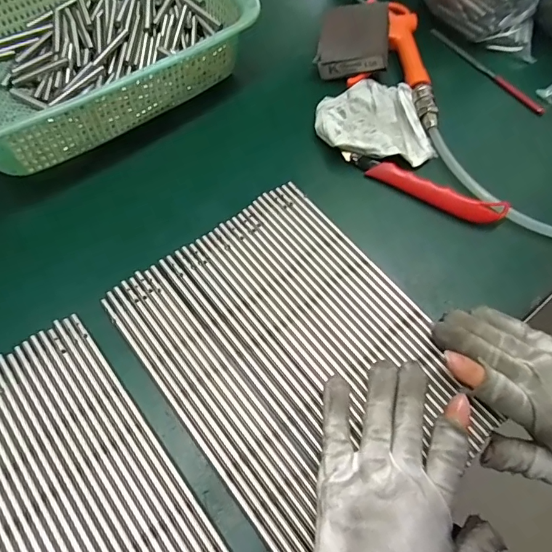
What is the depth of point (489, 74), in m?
0.461
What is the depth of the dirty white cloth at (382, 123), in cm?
41.4
